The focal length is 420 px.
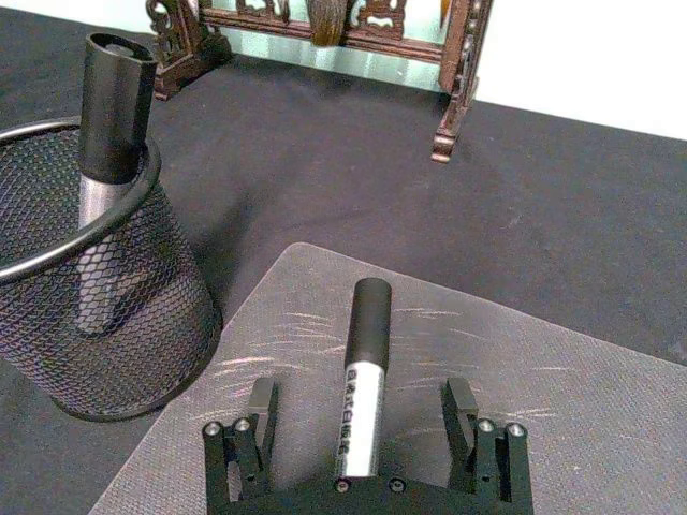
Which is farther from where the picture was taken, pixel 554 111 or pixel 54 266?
pixel 554 111

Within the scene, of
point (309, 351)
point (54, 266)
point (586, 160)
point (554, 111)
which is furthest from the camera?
point (554, 111)

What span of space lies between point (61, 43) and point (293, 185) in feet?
1.25

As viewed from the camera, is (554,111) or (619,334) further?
(554,111)

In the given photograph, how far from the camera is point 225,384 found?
19.1 centimetres

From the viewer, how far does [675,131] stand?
12.51 inches

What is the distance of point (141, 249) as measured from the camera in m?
0.14

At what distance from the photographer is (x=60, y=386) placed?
160 mm

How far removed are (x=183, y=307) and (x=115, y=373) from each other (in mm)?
35

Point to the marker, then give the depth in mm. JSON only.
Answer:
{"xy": [367, 323], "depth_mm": 190}

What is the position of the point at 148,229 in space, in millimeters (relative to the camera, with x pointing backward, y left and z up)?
(-143, 65, 10)

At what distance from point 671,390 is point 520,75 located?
0.26 meters

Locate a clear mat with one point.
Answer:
(601, 408)

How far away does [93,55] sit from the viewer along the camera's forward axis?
0.12 m

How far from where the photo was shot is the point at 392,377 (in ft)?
0.63

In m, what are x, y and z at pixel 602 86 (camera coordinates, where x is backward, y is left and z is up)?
(-0.319, -0.199, 0.131)

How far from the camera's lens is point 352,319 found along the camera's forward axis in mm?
196

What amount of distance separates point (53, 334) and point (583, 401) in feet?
0.68

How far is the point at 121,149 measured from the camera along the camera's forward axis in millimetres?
140

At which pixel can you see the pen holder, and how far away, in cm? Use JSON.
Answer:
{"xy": [141, 323], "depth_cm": 15.4}
